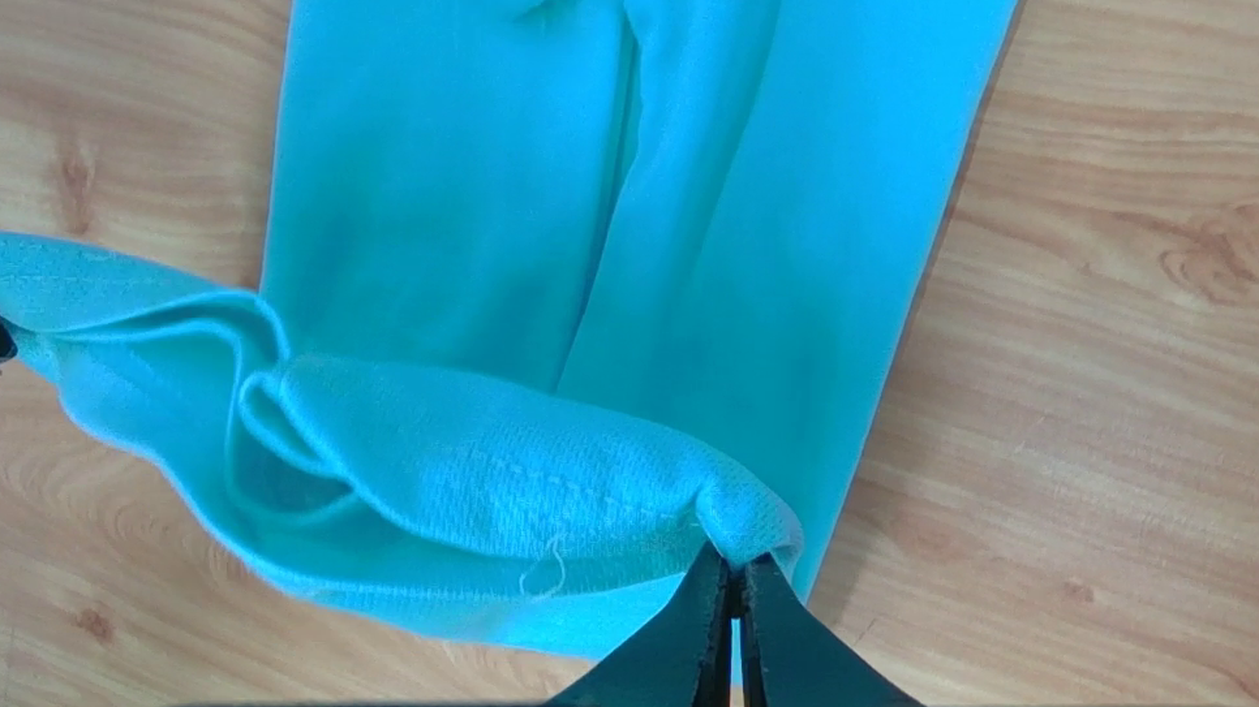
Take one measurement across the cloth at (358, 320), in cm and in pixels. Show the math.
Physical size ≈ 20.8 cm
Endpoints: (7, 320), (903, 320)
Apparent size = 903 - 7 = 896 px
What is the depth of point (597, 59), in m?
0.244
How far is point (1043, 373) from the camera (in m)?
0.240
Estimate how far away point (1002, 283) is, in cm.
23.7
